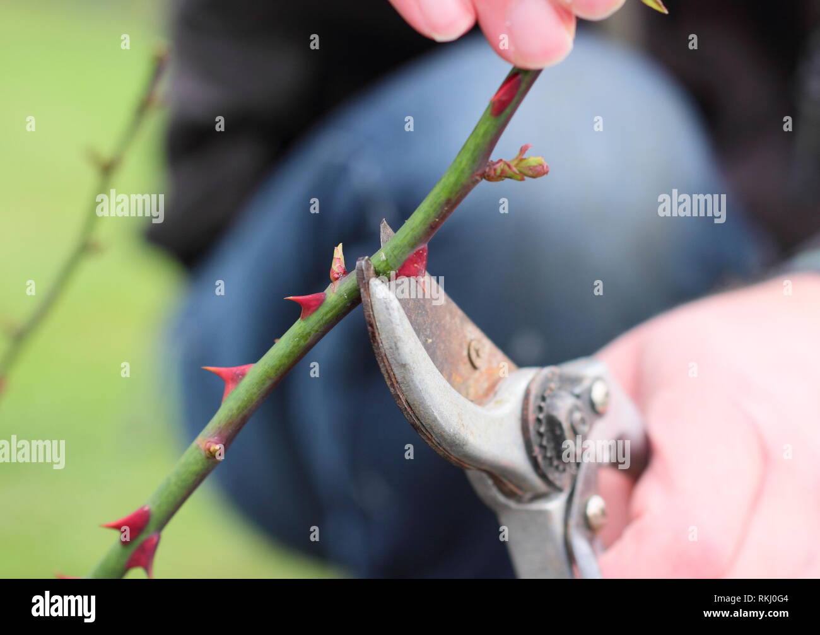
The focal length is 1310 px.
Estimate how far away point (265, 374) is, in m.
0.266
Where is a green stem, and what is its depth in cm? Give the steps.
Location: (319, 327)
Edge pixels: (93, 577), (536, 73)
Span in pixels = √((536 − 93)² + (577 − 73)²) = 671 px
Real span ≈ 13.5 cm
Depth = focal length × real span / span in pixels = 1310 × 13.5 / 671 = 26.4 cm
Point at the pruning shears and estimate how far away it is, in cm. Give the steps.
Location: (503, 423)
Edge pixels: (358, 260), (602, 526)
Span in pixels = √((602 − 358)² + (526 − 260)²) = 361 px
Real span ≈ 9.1 cm
Depth = focal length × real span / span in pixels = 1310 × 9.1 / 361 = 33.0 cm
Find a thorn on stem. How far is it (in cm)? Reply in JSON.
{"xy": [229, 376], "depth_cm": 27.7}
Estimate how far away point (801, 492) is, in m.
0.354
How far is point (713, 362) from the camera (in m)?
0.393
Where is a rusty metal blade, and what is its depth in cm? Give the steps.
Location: (446, 337)
Edge pixels: (368, 268), (495, 386)
Span in pixels = √((495 − 368)² + (386 − 268)²) = 173 px
Real span ≈ 4.1 cm
Depth = focal length × real span / span in pixels = 1310 × 4.1 / 173 = 31.0 cm
